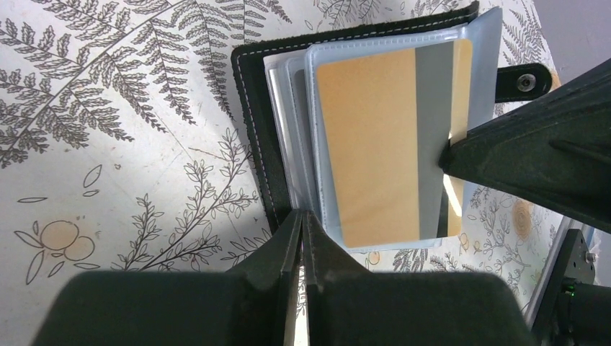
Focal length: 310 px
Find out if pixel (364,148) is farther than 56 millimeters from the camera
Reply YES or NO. YES
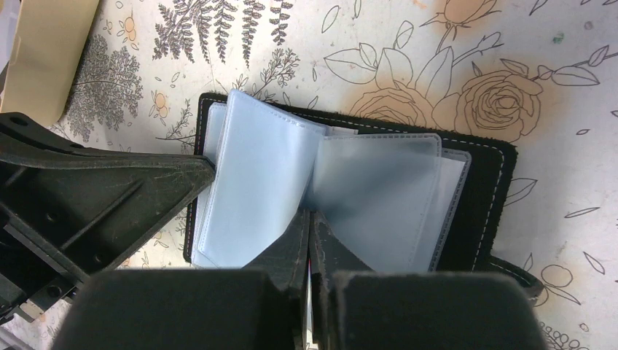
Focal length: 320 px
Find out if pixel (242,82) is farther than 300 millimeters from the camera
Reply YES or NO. NO
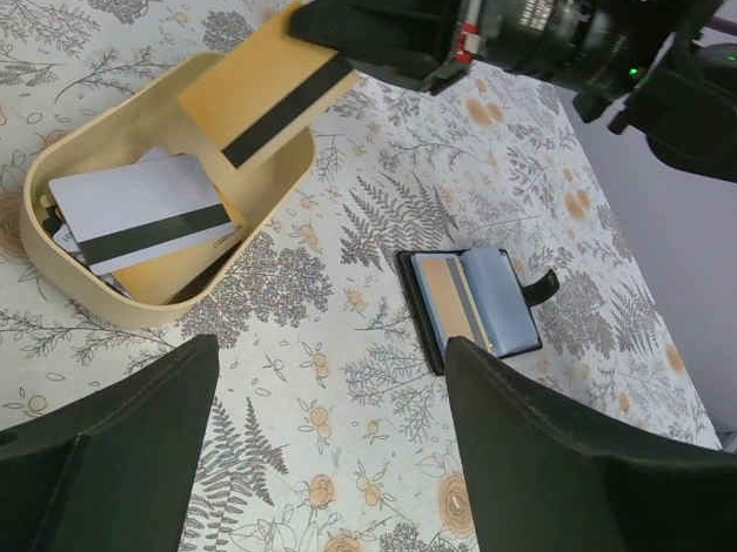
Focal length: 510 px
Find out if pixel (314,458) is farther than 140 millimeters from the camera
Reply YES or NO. YES
